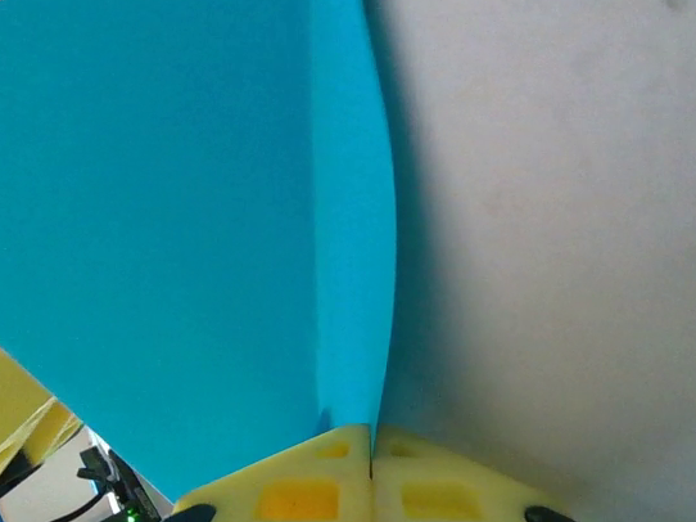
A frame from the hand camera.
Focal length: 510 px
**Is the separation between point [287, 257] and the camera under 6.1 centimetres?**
no

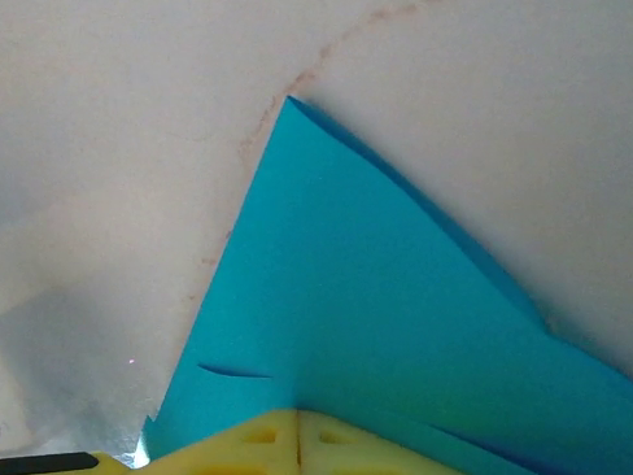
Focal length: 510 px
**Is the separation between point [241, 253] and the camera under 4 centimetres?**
no

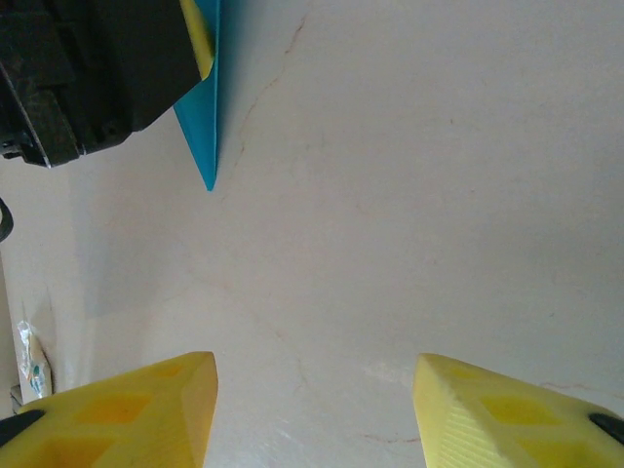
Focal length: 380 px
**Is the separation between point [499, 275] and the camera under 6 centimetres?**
no

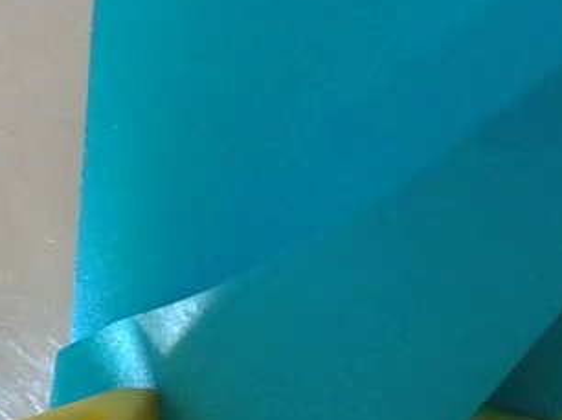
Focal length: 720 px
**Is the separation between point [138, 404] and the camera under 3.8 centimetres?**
no

